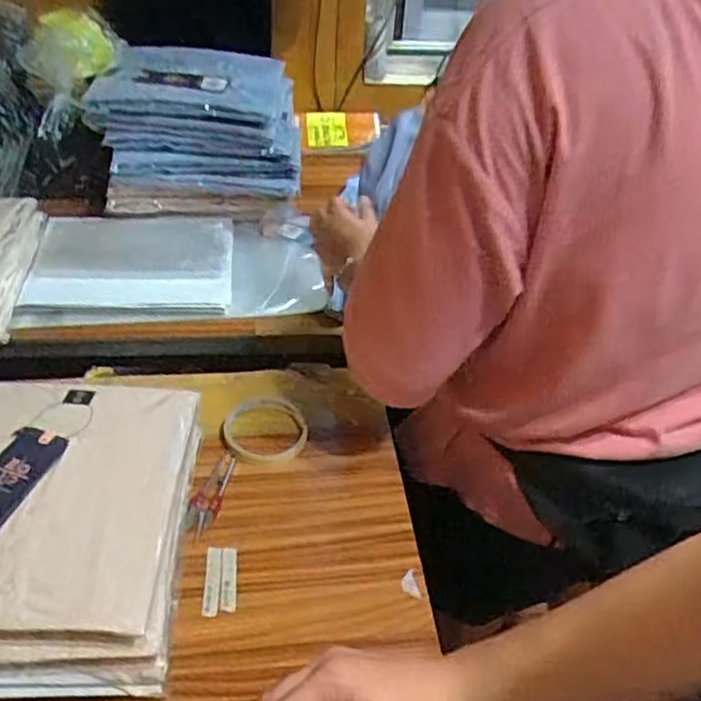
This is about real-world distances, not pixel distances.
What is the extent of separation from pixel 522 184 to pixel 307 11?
0.732 meters

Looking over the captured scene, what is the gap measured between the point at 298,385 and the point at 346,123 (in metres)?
0.643

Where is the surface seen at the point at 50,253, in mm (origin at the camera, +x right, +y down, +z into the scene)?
(-378, -122, 883)

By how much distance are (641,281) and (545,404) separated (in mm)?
138

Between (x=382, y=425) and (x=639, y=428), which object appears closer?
(x=639, y=428)

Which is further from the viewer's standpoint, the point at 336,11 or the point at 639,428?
the point at 336,11

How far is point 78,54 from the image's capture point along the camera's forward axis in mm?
940

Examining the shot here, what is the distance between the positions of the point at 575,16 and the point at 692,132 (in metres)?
0.113

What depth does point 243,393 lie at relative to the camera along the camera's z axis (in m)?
0.773

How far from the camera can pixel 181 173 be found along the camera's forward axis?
924 mm

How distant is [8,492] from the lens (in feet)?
1.782

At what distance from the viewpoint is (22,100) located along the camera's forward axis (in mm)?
927

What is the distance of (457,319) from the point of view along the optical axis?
0.557 m

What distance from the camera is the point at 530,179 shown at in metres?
0.470

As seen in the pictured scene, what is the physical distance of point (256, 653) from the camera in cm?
55.4

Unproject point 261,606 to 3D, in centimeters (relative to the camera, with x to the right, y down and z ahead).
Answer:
(-7.5, 21.5, 58.8)

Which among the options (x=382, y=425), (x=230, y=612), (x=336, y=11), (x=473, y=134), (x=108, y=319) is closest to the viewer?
(x=473, y=134)

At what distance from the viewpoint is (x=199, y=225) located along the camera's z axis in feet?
3.085

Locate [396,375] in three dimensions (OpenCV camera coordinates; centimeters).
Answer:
(4.0, 2.2, 60.0)

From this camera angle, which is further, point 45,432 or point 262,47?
point 262,47

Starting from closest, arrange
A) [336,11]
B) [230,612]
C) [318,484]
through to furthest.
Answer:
[230,612] → [318,484] → [336,11]

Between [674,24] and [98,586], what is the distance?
21.12 inches

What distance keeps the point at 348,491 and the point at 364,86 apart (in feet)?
2.723
